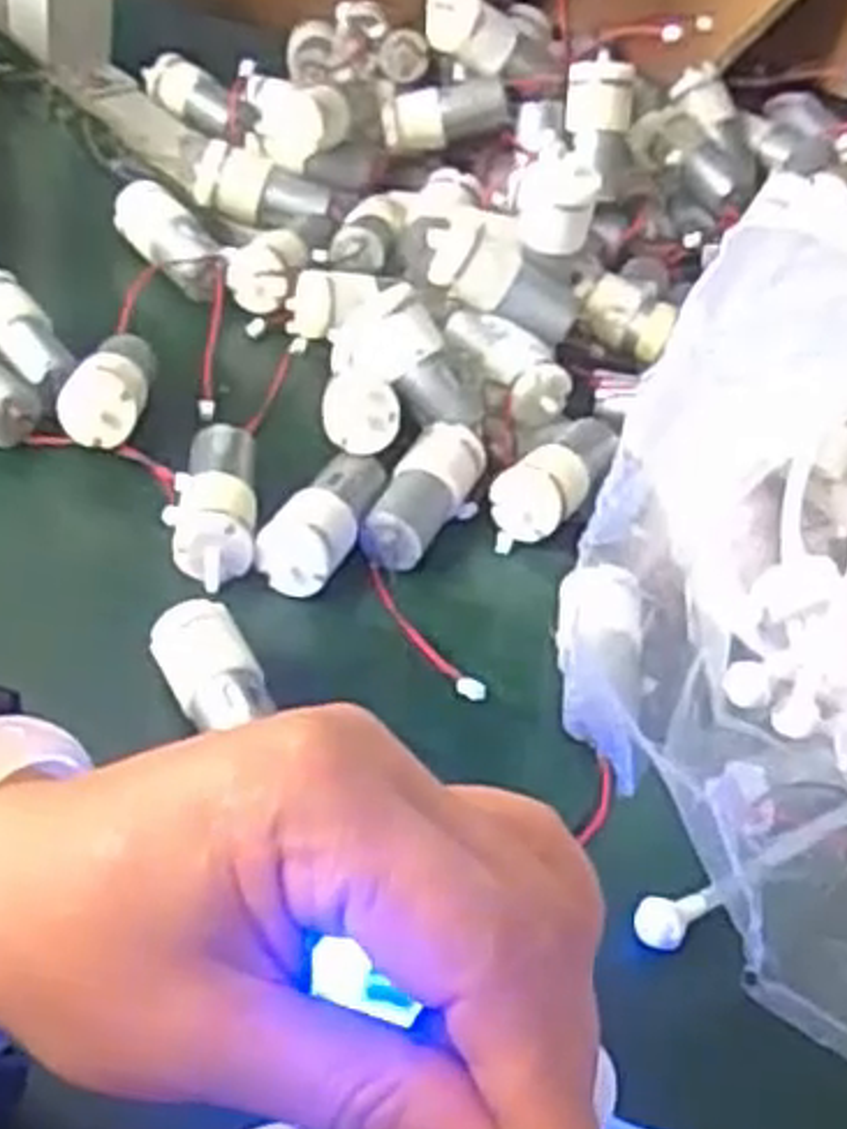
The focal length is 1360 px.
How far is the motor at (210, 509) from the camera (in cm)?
48.1
